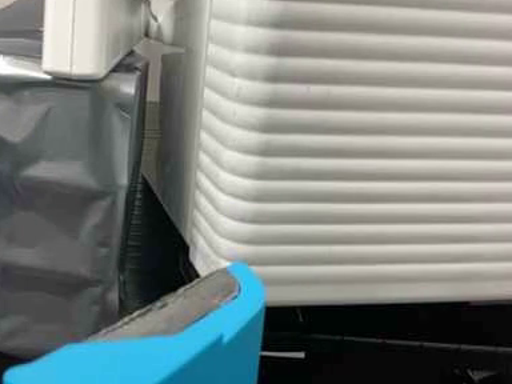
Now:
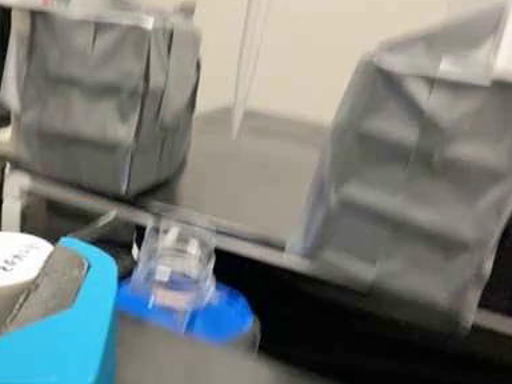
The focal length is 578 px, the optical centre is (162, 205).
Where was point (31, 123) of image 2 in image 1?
out of view
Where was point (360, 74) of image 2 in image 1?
out of view
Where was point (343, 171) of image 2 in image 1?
out of view
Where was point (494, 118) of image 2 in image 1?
[67, 125]
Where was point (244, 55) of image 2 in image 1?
out of view
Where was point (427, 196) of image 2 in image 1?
[24, 233]
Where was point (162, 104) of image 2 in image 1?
out of view
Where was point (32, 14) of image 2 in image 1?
out of view
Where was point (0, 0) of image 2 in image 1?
out of view
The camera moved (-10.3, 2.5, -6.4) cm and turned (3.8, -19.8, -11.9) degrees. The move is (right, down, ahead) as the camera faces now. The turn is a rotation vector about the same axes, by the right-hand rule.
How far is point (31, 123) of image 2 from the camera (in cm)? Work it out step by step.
In image 1: out of view, so can't triangulate
Depth by eye ≈ 38.7 cm
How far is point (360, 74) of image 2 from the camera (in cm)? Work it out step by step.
In image 1: out of view, so can't triangulate
Depth by eye ≈ 27.4 cm
